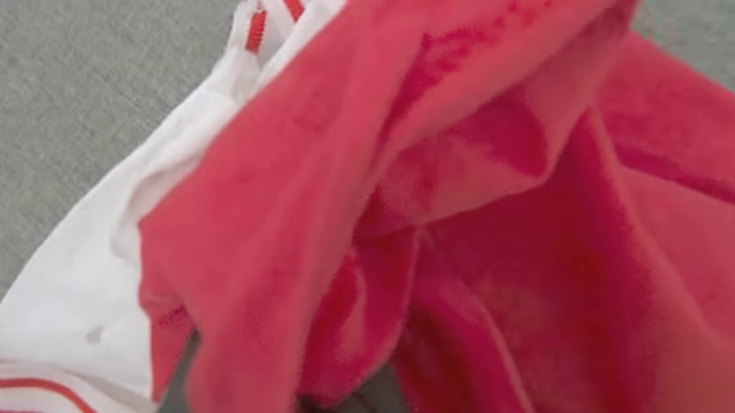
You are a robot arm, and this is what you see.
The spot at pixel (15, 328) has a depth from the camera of 135 mm.
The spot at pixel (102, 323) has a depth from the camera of 133 mm.
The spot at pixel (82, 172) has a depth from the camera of 174 mm.
